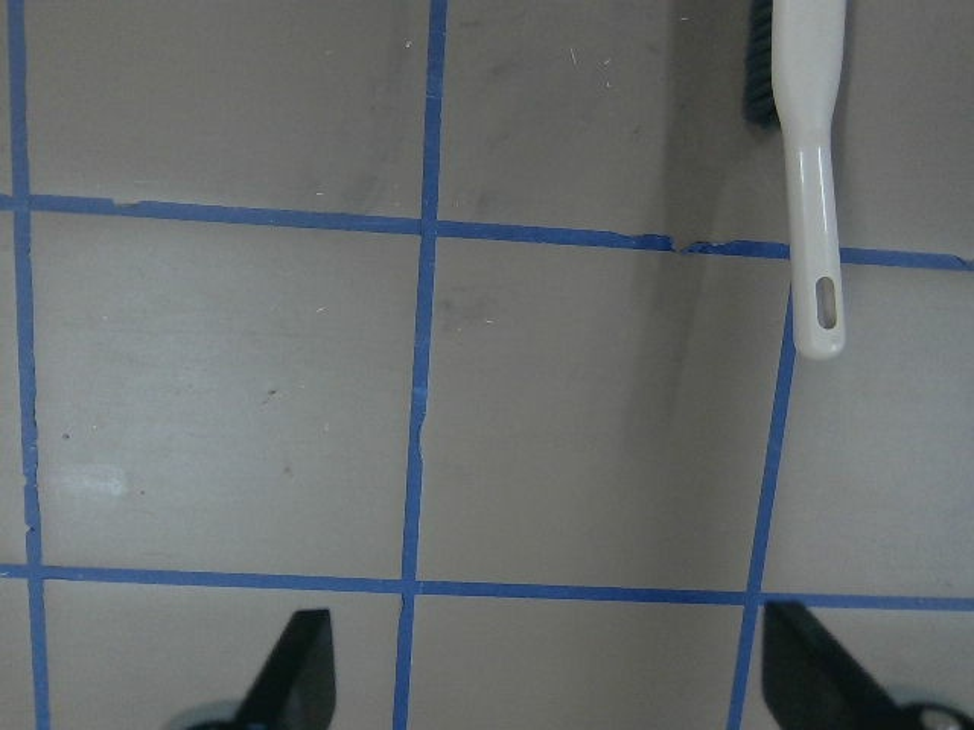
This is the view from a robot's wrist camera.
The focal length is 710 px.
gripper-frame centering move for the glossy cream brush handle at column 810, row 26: 15.5 centimeters right, 21.4 centimeters up
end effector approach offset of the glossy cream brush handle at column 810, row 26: 23.5 centimeters
